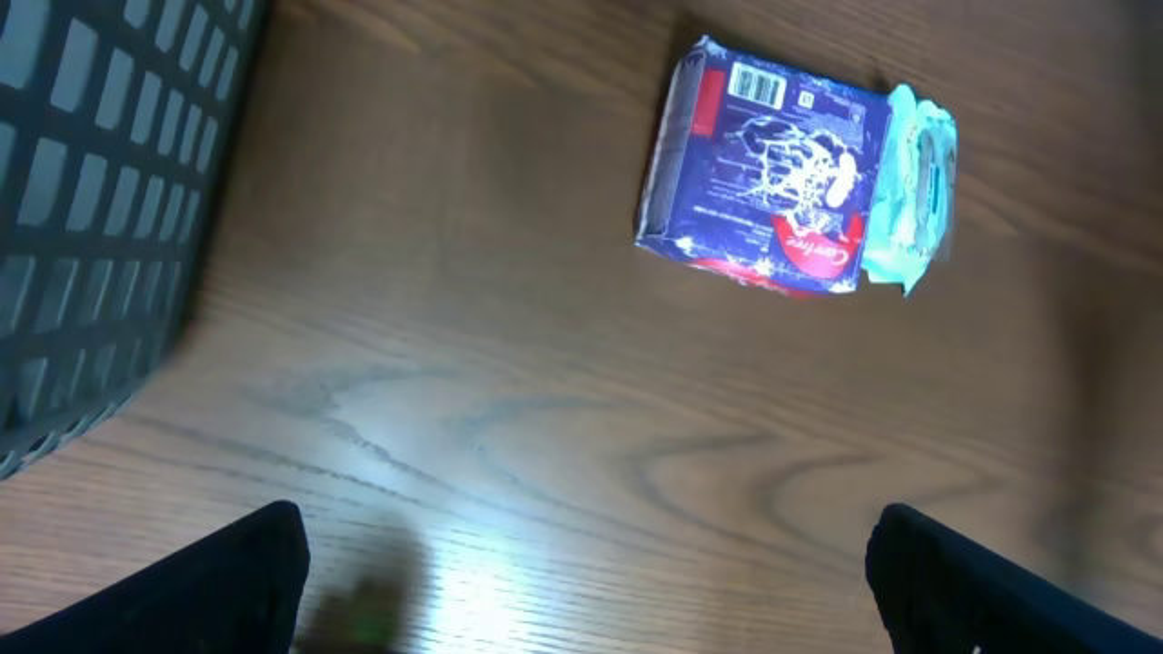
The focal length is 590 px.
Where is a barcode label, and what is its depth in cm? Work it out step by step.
Location: (756, 84)
Edge pixels: (731, 77), (783, 93)
Size in the image = sqrt((783 - 731)**2 + (93 - 77)**2) = 54 px
True size ~ 3.1 cm
Depth = focal length * true size / size in the image = 590 * 3.1 / 54 = 33.9 cm
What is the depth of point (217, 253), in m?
0.337
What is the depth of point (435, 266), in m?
0.360
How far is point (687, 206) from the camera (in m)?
0.327
